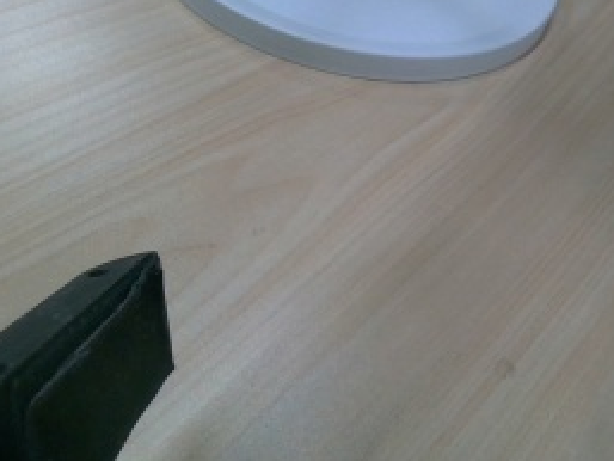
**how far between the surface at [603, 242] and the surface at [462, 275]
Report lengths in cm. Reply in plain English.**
roughly 6.0 centimetres

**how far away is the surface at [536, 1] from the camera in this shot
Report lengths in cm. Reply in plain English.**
It's about 24.7 centimetres away.

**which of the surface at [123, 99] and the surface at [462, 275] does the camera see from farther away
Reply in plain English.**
It's the surface at [123, 99].

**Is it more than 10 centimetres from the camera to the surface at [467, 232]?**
Yes

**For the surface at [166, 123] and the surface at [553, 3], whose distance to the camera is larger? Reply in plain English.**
The surface at [553, 3] is the farther one.

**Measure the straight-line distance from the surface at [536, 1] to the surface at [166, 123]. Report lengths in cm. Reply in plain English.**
Around 18.9 centimetres.

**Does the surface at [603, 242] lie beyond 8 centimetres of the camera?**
Yes

